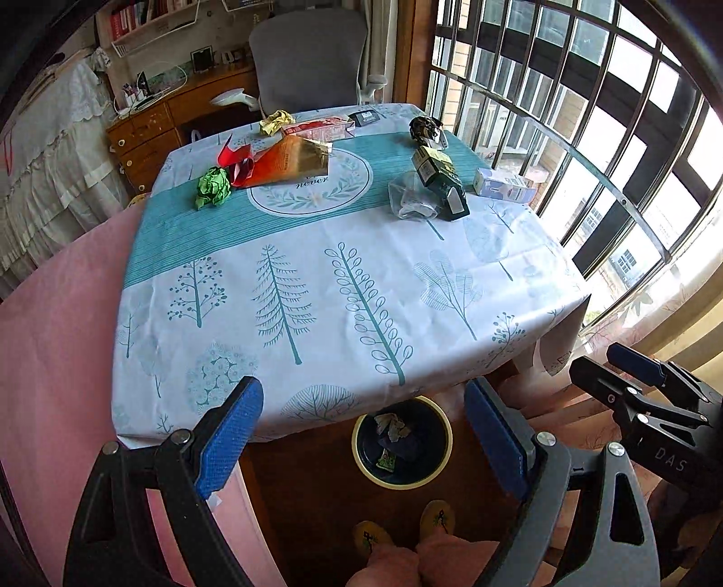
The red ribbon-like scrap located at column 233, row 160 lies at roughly 384 mm from the camera.
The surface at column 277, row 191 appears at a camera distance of 404 mm.
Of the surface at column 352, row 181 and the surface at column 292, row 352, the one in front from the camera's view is the surface at column 292, row 352.
